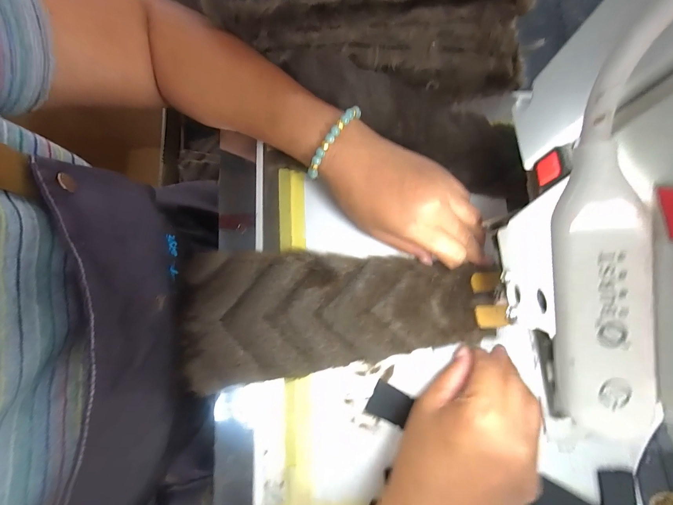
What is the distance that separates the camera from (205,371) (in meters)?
0.255

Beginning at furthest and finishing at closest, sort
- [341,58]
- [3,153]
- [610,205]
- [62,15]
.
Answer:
[341,58]
[62,15]
[3,153]
[610,205]

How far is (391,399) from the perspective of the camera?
26.7 centimetres

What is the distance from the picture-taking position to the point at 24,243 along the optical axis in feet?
0.562

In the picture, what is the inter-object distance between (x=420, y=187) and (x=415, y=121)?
0.113 metres

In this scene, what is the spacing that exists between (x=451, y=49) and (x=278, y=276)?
26.9cm

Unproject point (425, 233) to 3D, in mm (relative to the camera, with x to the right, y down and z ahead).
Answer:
(68, -14, 236)

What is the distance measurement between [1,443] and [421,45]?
40.4 centimetres

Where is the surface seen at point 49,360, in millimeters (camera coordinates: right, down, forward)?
(-162, 61, 174)

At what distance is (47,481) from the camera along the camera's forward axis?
0.164m

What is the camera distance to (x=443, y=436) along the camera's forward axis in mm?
203

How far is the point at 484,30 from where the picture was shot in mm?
276

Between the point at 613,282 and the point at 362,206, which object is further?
the point at 362,206

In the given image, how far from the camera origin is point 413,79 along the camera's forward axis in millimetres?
304

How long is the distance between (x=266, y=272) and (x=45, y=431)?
0.530ft

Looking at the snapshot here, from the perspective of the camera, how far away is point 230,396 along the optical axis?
0.853 ft

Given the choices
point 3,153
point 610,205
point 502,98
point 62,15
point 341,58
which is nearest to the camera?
point 610,205

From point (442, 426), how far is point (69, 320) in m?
0.243

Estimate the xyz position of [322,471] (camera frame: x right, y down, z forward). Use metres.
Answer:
(-0.011, 0.179, 0.252)

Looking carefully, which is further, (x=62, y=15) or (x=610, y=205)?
(x=62, y=15)

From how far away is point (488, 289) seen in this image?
280 millimetres

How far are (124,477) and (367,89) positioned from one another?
1.161ft

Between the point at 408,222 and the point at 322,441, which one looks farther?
the point at 322,441
